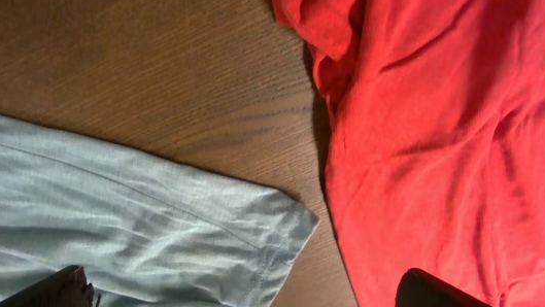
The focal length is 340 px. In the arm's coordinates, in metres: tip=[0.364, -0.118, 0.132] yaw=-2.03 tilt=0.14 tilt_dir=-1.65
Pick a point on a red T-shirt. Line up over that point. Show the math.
Red T-shirt: pixel (444, 53)
Where the gripper would land: (218, 138)
Gap right in the picture ≈ 0.142 m
Gap up in the picture ≈ 0.054 m
Picture right, in the arm's axes = (cos(yaw), sin(yaw)) = (cos(-2.03), sin(-2.03)) = (-0.443, -0.896)
Picture up, in the arm's axes = (-sin(yaw), cos(yaw)) = (0.896, -0.443)
Move = gap right · picture right + gap up · picture up = 0.142 · (-0.443, -0.896) + 0.054 · (0.896, -0.443) = (-0.015, -0.151) m
Goal = tip + move = (0.364, -0.118) + (-0.015, -0.151) = (0.349, -0.269) m
Length of the move = √((-0.015)² + (-0.151)²) = 0.152 m
Lined up before moving (within 0.02 m)? 0.152 ≥ 0.02, so no
